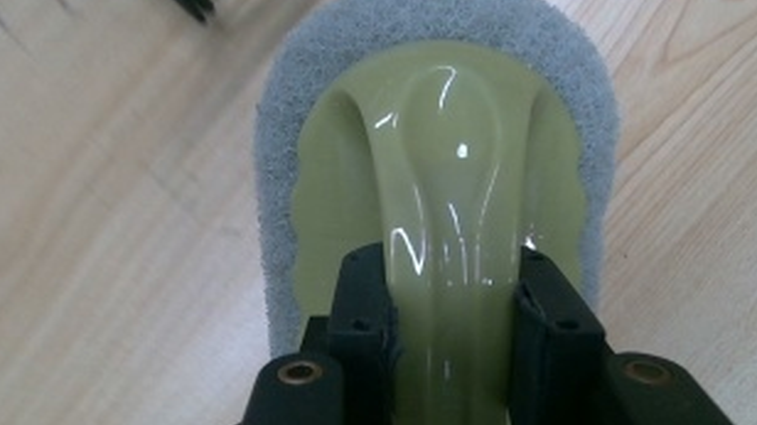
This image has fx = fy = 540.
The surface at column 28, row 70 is 0 mm above the work surface.
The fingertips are 61 mm off the work surface.
